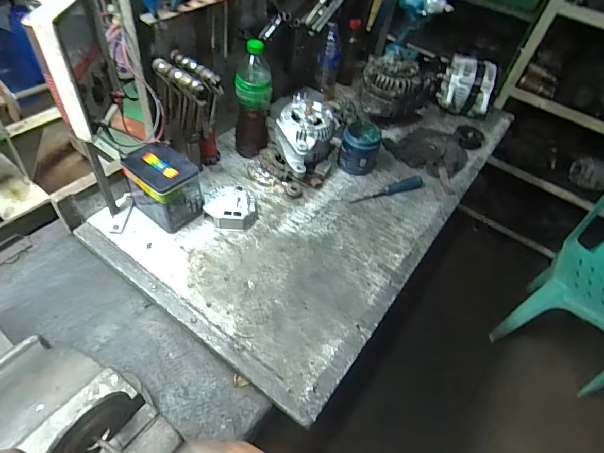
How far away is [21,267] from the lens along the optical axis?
73.6cm

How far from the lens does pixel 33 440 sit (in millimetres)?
329

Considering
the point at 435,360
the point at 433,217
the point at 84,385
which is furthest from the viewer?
the point at 435,360

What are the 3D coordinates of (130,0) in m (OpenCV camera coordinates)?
(-0.270, -0.355, 0.603)

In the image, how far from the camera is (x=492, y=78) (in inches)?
42.33

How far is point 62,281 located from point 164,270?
19.7cm

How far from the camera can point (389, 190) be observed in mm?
909

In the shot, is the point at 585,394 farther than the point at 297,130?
Yes

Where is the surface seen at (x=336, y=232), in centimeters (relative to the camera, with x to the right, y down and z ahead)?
(7.5, 1.4, 83.3)

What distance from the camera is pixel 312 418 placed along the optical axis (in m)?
0.601

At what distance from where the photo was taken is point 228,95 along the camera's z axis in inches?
37.01

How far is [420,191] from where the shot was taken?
93.5 centimetres

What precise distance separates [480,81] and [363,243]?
0.623 m

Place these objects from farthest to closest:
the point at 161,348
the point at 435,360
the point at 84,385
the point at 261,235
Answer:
the point at 435,360, the point at 261,235, the point at 161,348, the point at 84,385

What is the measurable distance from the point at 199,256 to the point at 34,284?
1.006 feet

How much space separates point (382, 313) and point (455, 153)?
51.9 centimetres

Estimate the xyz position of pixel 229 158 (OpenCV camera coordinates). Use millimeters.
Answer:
(-179, -168, 944)

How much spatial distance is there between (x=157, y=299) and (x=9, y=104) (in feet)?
2.022

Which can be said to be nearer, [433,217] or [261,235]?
[261,235]

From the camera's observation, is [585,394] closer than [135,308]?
No

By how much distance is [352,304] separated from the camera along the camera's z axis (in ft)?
2.376

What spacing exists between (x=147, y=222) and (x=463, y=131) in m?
0.876

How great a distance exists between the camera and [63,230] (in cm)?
79.4
